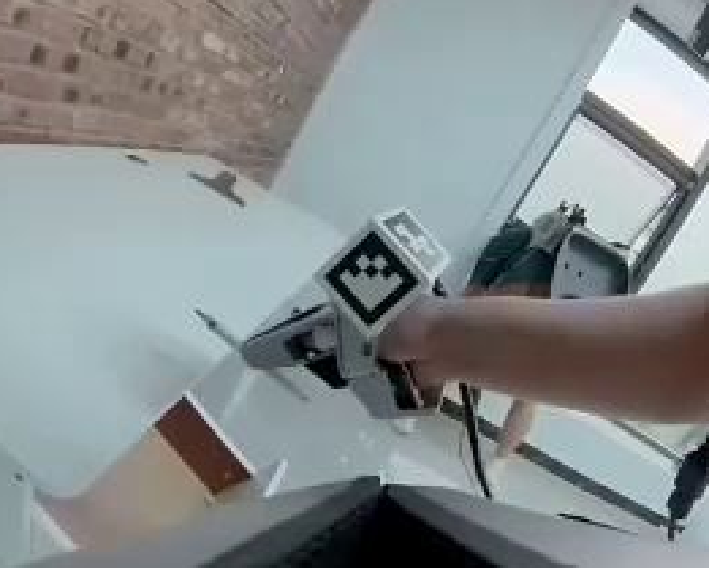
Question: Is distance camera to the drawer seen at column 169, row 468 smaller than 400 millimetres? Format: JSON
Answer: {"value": false}

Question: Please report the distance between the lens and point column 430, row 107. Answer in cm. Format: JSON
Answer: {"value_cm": 190.5}

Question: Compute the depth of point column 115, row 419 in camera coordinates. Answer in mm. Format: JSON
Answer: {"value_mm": 317}

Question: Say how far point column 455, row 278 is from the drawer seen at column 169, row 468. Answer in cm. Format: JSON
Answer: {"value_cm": 171.7}

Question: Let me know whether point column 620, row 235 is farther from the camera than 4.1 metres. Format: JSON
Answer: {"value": false}

